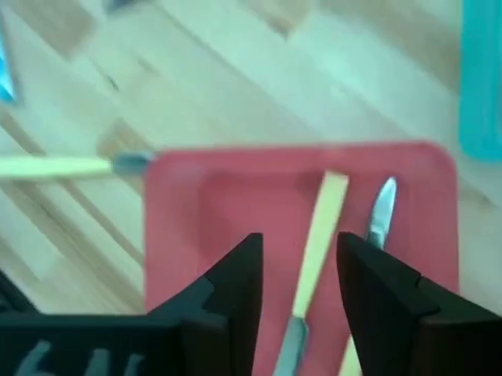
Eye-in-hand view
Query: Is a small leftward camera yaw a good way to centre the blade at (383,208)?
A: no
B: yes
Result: A
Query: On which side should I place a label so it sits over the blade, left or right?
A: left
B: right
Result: B
